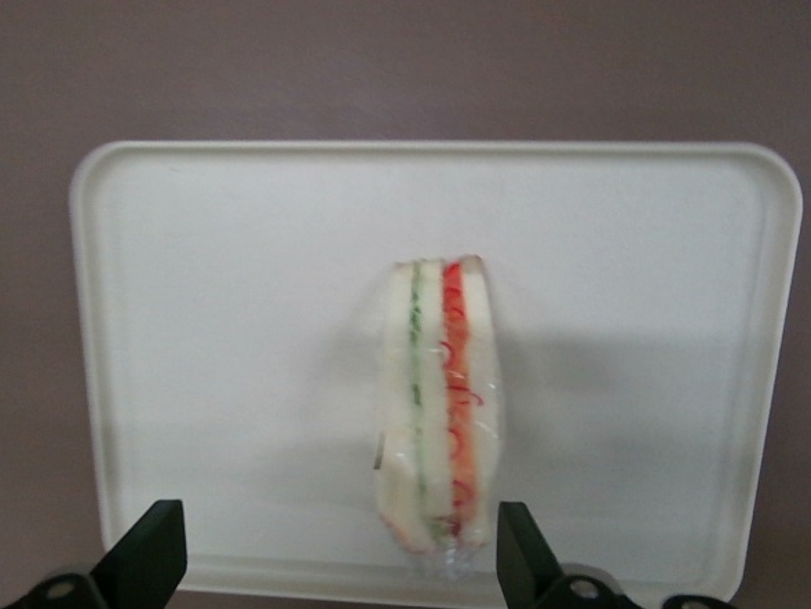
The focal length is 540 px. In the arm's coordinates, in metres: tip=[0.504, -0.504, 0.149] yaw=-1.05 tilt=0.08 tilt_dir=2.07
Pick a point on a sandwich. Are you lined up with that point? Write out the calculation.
Sandwich: pixel (437, 429)
Going straight down, the gripper lands at: (372, 423)
Error right in the image ~ 0.029 m
Error up in the image ~ 0.002 m
Image right, in the arm's axes = (cos(yaw), sin(yaw)) = (cos(-1.05), sin(-1.05)) = (0.498, -0.867)
Image up, in the arm's axes = (-sin(yaw), cos(yaw)) = (0.867, 0.498)
Move = error right * image right + error up * image up = 0.029 * (0.498, -0.867) + 0.002 * (0.867, 0.498) = (0.016, -0.024) m
Target = tip + move = (0.504, -0.504) + (0.016, -0.024) = (0.520, -0.528) m
Length of the move = sqrt(0.016**2 + (-0.024)**2) = 0.029 m
Lined up (within 0.02 m)? 0.029 >= 0.02, so no
